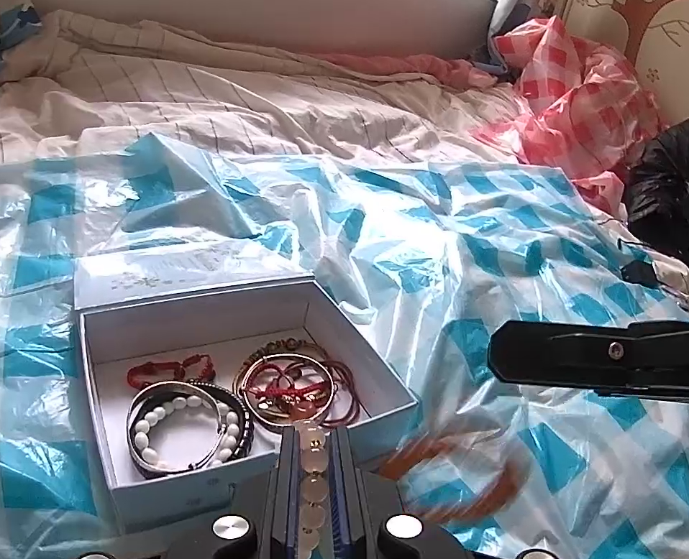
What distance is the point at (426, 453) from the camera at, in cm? It's about 28.7 centimeters away.
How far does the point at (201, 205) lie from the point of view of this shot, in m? 0.457 meters or so.
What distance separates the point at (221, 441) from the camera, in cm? The depth is 24.3 centimeters.
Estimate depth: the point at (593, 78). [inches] It's roughly 39.1 inches from the lens.
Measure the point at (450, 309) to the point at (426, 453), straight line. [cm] Roughly 12.6 centimeters in a straight line.
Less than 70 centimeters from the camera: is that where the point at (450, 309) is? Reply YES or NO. YES
